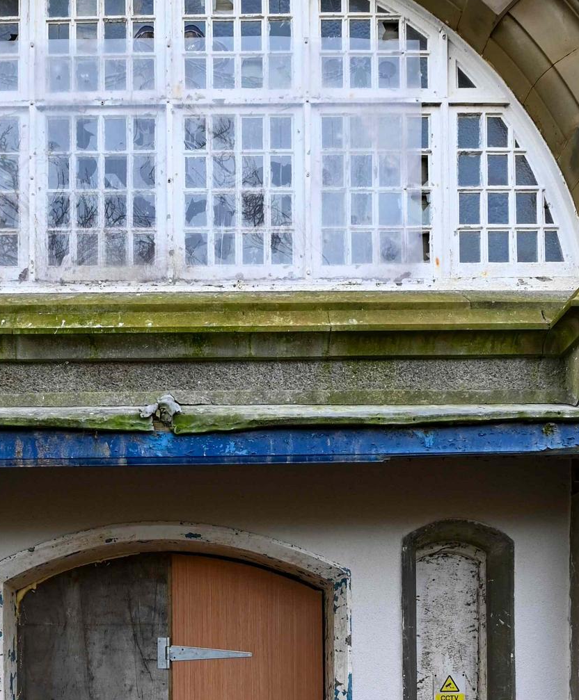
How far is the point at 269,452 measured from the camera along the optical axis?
488cm

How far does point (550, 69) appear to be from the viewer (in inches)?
244

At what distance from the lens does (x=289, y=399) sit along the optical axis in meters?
5.56

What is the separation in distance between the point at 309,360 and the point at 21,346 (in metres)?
1.49

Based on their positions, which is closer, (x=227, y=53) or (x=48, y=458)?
(x=48, y=458)

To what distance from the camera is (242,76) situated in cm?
633

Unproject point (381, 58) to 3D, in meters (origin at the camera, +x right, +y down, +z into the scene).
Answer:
(0.49, -1.60, 6.41)

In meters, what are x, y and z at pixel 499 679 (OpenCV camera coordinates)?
(1.12, 1.76, 5.62)

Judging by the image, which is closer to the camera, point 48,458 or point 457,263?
point 48,458

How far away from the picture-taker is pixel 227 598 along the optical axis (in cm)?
583

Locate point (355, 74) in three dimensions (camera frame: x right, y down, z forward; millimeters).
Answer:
(351, -1509, 6381)

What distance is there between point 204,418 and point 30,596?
1752 mm

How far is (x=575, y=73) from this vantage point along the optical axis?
20.3ft

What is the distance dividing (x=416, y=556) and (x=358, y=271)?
5.27ft

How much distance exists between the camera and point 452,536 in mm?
5733

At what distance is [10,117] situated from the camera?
6174mm

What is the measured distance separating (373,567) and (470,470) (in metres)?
0.72

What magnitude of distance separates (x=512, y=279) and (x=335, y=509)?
1.63m

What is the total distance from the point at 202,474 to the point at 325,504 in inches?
26.1

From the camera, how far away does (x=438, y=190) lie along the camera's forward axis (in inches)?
246
